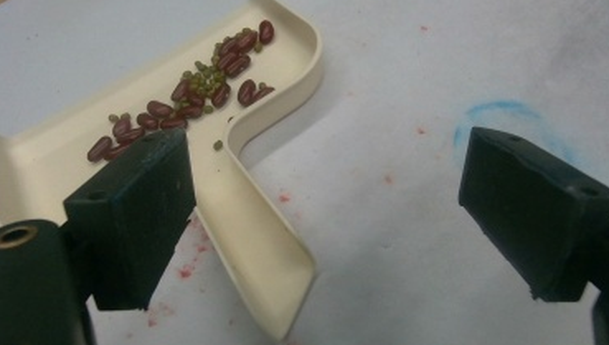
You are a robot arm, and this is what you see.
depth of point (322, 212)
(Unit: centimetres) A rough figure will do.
15
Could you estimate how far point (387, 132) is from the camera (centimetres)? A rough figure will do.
17
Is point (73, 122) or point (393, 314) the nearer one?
point (393, 314)
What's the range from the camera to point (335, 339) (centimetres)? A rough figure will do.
12
